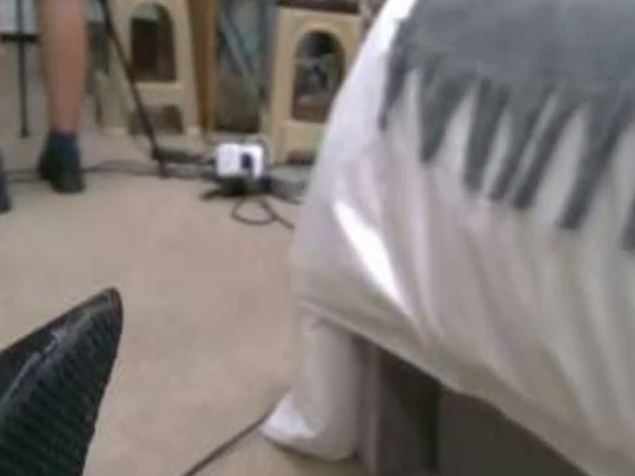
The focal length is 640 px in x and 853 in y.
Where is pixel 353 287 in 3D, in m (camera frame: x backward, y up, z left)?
(-0.786, -0.046, -0.046)

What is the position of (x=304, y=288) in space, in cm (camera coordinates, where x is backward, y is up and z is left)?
(-88.8, -5.3, 1.5)

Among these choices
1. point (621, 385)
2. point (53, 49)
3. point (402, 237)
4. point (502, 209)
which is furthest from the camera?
point (53, 49)

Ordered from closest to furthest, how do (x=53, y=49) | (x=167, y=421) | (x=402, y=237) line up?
(x=402, y=237) → (x=167, y=421) → (x=53, y=49)

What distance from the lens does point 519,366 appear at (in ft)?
1.860

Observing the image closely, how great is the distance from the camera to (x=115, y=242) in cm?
156.8

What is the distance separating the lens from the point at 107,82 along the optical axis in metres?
2.325

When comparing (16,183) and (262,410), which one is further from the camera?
(16,183)

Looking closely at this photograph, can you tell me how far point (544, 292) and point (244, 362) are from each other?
28.29 inches

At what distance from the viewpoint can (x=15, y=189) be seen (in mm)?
1793

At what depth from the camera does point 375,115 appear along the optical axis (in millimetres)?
781

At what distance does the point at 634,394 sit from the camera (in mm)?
453

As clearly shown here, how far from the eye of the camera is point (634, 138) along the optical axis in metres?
0.472

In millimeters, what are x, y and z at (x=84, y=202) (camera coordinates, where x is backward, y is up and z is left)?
(-1770, 68, 620)

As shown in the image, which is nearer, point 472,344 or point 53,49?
point 472,344

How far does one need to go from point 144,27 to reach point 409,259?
194.8 cm

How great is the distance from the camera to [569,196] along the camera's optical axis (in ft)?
1.701

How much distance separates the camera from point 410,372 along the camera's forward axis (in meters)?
0.899

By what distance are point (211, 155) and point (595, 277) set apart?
71.84 inches

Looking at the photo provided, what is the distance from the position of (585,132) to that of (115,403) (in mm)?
780

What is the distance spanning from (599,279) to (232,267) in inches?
43.57

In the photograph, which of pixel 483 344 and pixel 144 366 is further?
pixel 144 366

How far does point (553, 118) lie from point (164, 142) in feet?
6.349
